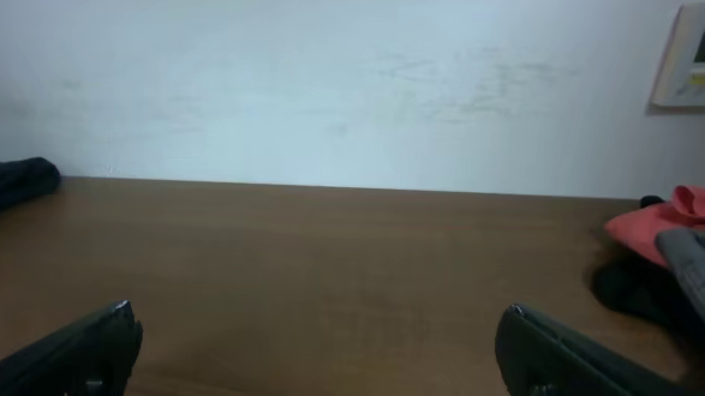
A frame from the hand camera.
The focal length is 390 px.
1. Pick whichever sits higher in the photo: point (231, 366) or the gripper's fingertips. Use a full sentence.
In the photo, the gripper's fingertips appear higher than point (231, 366).
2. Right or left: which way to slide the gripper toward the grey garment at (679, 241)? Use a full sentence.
Measured against the claw, the grey garment at (679, 241) lies right.
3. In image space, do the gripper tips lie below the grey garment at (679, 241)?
Yes.
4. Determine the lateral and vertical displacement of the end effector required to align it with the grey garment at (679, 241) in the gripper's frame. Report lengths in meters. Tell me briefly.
Move 0.329m to the right and 0.128m down.
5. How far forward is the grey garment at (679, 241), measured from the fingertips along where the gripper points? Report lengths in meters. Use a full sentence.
To be level with the grey garment at (679, 241), the gripper must still advance 0.228m.
